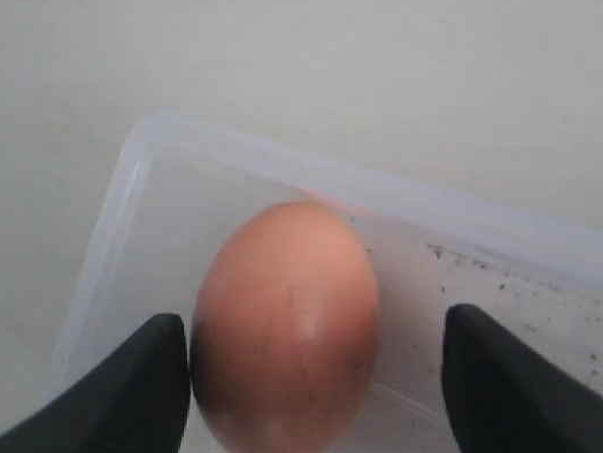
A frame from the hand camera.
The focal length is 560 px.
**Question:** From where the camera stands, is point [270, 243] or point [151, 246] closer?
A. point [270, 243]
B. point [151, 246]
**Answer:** A

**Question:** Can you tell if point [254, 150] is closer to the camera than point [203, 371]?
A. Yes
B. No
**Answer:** B

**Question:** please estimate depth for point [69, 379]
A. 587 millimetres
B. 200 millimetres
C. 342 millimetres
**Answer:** B

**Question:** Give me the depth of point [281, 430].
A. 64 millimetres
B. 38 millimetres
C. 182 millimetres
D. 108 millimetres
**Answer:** D

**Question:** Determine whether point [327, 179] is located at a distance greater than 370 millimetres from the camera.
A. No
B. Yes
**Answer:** A

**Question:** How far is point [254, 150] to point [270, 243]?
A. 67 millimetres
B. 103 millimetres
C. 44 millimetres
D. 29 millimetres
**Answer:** A

